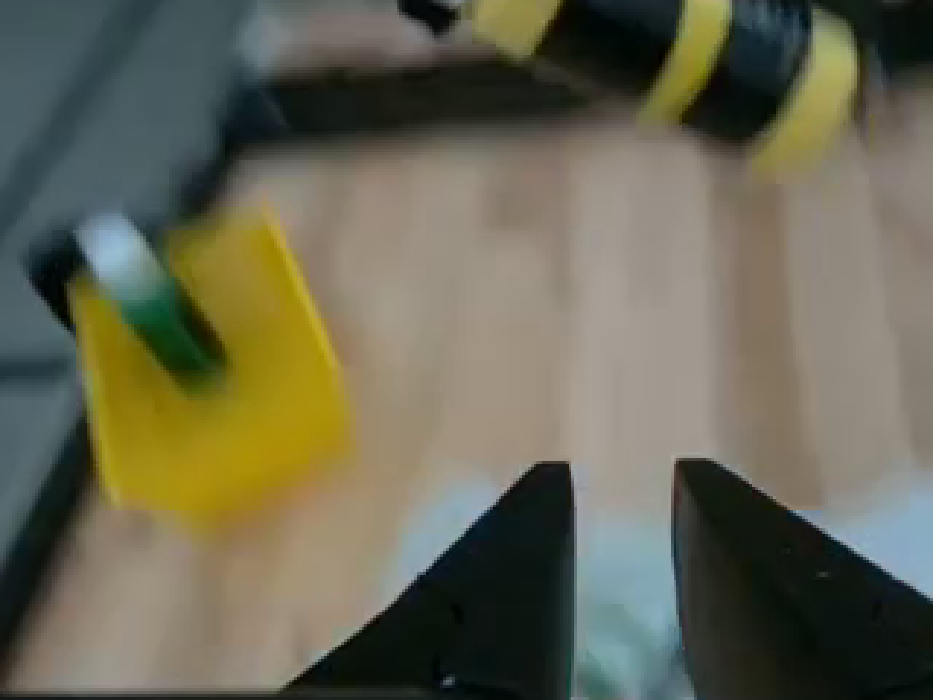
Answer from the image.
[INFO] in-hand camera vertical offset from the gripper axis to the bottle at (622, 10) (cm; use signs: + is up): 5
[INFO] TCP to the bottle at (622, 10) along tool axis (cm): 10
